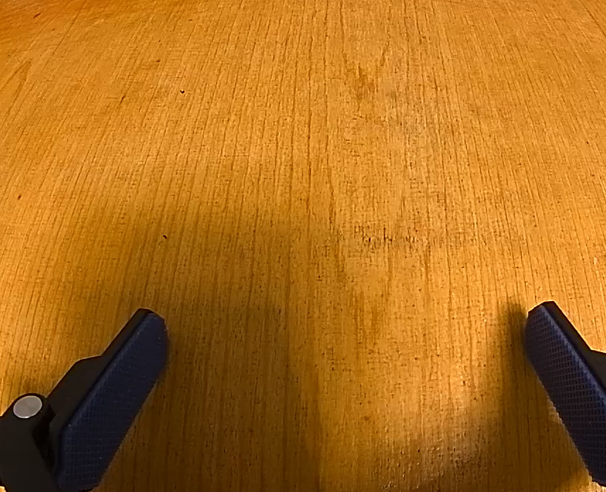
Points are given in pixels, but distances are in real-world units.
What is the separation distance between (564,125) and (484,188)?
5.2 centimetres

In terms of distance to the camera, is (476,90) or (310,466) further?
(476,90)

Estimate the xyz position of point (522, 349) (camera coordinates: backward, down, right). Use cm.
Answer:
(-10.9, 3.1, 6.0)

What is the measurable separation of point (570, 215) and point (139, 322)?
0.137 m

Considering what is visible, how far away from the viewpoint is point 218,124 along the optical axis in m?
0.160

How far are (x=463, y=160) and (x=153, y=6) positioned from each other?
0.193 meters

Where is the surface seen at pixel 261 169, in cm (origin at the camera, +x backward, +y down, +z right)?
(-14.8, -2.6, -1.4)

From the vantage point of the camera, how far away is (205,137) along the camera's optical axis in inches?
6.21

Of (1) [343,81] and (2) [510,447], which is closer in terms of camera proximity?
(2) [510,447]

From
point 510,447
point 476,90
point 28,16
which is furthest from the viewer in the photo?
point 28,16

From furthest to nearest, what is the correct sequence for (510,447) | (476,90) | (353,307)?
(476,90)
(353,307)
(510,447)

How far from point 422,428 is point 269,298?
56 millimetres

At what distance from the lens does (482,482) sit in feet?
0.305

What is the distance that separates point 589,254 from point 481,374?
0.056 metres

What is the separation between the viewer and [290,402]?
0.364 feet

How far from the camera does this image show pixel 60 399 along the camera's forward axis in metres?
0.075

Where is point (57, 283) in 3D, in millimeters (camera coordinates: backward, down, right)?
(-134, 15, -85)

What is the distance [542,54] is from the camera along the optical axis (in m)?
0.167

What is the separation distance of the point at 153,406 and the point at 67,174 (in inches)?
3.94

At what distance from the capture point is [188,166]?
152mm

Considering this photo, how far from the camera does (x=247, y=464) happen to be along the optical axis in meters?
0.104

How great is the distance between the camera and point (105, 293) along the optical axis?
0.131 metres
